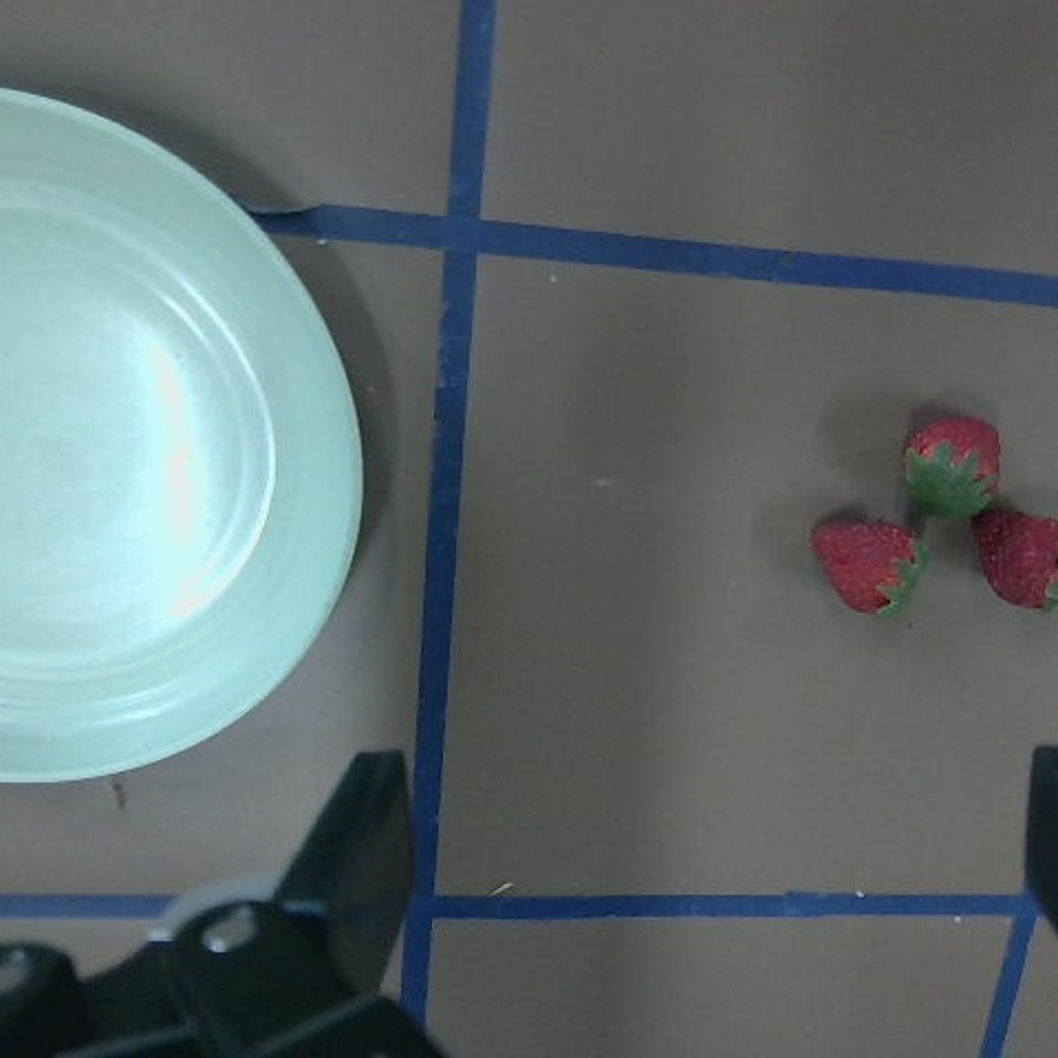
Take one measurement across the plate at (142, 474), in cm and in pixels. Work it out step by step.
Actual size ≈ 18.2 cm
Edge pixels: (139, 137), (139, 763)
Size in the image = 763 - 137 = 626 px
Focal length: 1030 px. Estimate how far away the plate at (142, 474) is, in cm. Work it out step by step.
Depth = focal length * actual size / size in the image = 1030 * 18.2 / 626 = 29.9 cm
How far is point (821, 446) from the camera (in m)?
0.34
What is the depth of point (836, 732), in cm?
37.7
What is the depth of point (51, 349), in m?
0.29
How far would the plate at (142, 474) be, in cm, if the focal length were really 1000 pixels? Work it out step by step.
Depth = focal length * actual size / size in the image = 1000 * 18.2 / 626 = 29.1 cm
